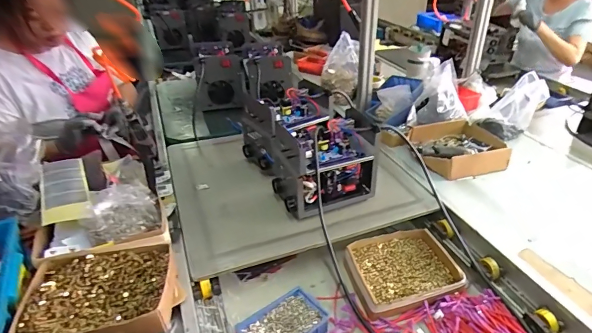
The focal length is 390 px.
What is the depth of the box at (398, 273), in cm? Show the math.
Edge pixels: (353, 287), (448, 252)
True size ≈ 22.2 cm
Apparent size = sqrt((448 - 353)^2 + (287 - 252)^2) = 101 px
Depth = focal length * true size / apparent size = 390 * 22.2 / 101 = 85.7 cm
